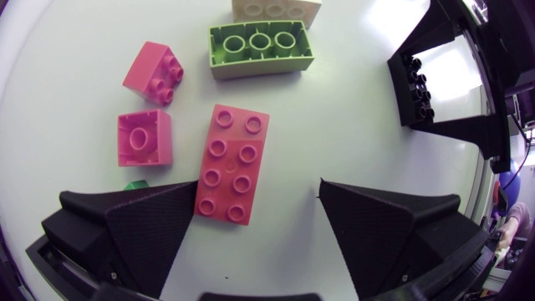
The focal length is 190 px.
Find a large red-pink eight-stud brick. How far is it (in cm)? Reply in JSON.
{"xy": [230, 164], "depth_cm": 9.6}
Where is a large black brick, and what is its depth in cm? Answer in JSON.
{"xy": [415, 82], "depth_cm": 11.3}
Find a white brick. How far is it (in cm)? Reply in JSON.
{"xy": [276, 8], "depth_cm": 11.2}
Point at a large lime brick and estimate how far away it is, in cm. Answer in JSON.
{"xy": [261, 48], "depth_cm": 10.4}
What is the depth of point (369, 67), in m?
0.134
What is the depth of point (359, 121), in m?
0.127
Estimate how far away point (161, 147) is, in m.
0.097
